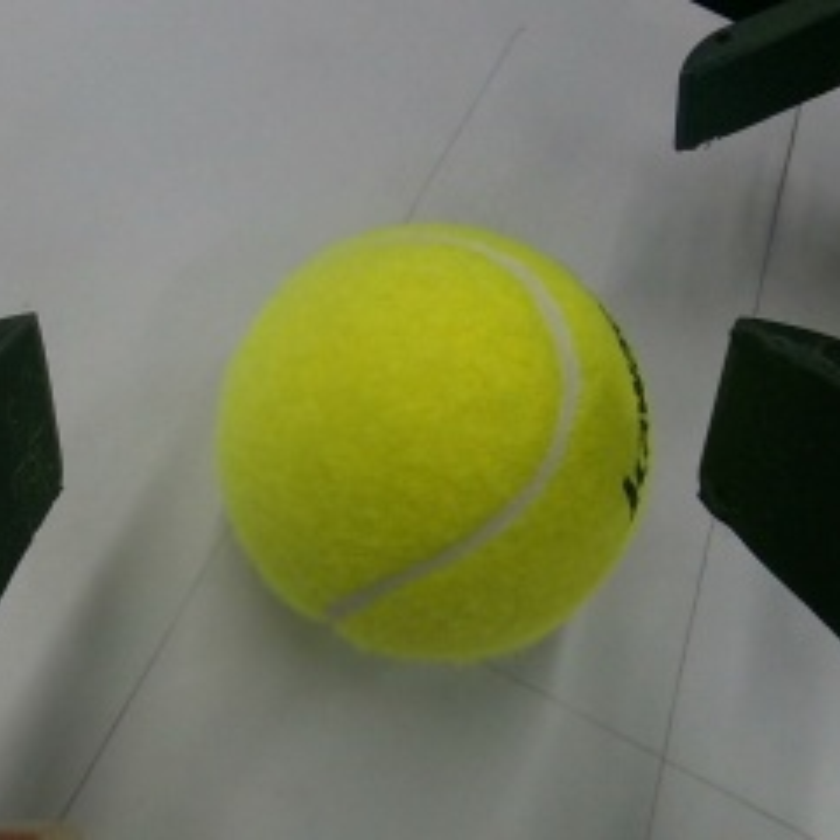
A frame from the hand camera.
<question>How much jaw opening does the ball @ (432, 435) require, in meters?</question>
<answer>around 0.059 m</answer>
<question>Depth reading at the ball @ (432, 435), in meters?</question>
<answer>around 0.090 m</answer>
